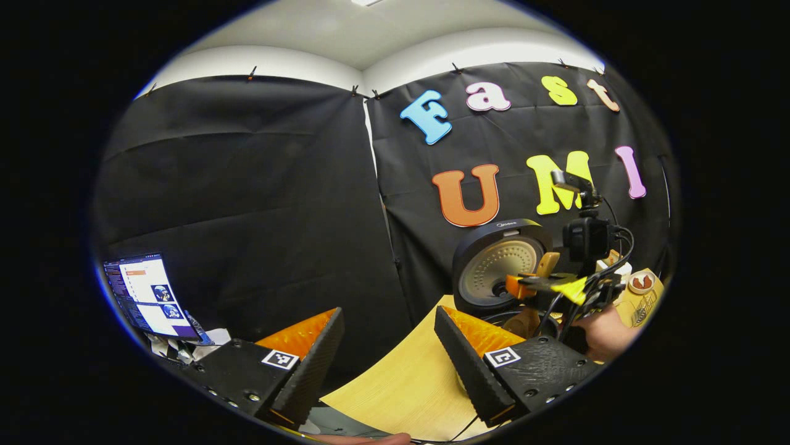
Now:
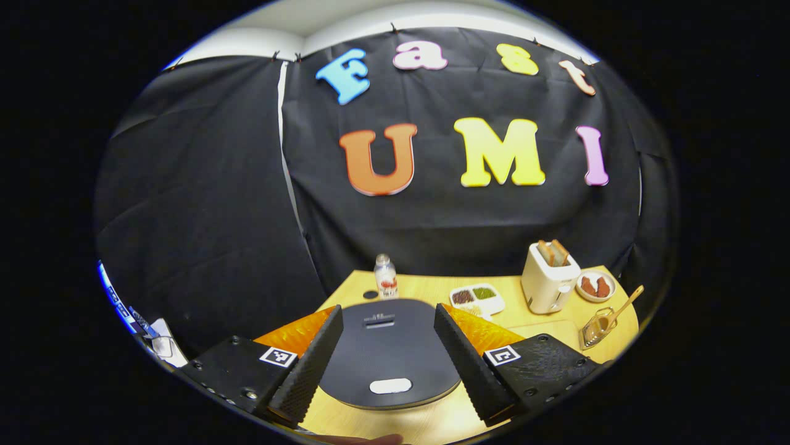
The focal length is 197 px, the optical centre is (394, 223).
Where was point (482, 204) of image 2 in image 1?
[554, 228]
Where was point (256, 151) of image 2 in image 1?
[354, 183]
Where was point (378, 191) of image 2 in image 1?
[469, 224]
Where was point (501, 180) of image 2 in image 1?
[567, 207]
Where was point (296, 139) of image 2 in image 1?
[391, 176]
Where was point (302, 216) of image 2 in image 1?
[395, 245]
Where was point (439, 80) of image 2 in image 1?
[508, 120]
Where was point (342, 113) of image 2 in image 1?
[432, 153]
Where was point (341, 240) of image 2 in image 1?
[433, 267]
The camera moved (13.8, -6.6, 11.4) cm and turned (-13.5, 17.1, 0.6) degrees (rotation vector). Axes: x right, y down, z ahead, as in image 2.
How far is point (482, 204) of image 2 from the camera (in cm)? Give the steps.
Same point in image 1: (554, 228)
Lens distortion: too large to triangulate
Depth by eye ≈ 64.4 cm
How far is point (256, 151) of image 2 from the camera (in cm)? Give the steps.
Same point in image 1: (354, 183)
Lens distortion: too large to triangulate
Depth by eye ≈ 62.8 cm
